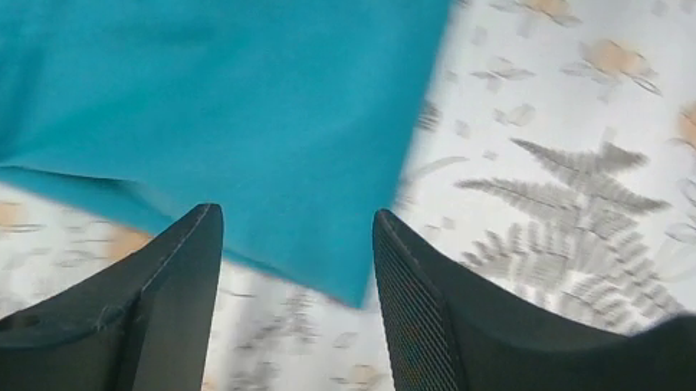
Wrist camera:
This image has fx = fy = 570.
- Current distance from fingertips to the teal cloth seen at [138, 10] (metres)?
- About 0.121 meters
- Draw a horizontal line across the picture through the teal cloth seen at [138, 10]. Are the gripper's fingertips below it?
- Yes
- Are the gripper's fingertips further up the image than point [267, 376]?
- Yes
